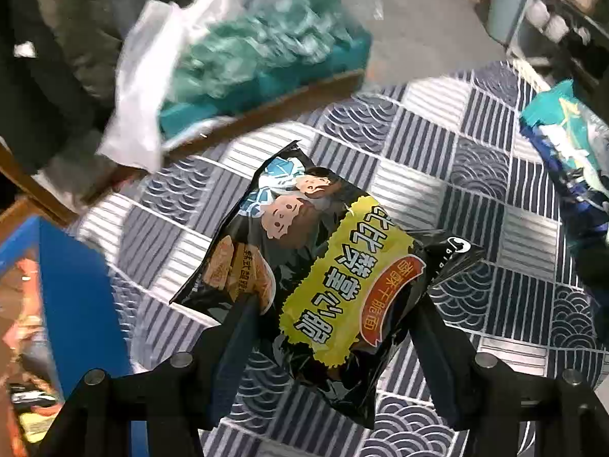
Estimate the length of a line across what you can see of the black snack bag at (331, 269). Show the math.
Actual size ≈ 7.4 cm
Edges: (273, 360), (375, 200)
Size in the image = √((375 - 273)² + (360 - 200)²) = 190 px
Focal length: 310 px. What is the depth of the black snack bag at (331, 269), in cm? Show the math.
Depth = focal length × actual size / size in the image = 310 × 7.4 / 190 = 12.1 cm
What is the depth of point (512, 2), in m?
0.821
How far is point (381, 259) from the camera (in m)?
0.111
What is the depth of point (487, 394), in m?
0.064
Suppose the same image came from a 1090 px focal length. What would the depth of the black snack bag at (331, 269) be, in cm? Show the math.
Depth = focal length × actual size / size in the image = 1090 × 7.4 / 190 = 42.5 cm
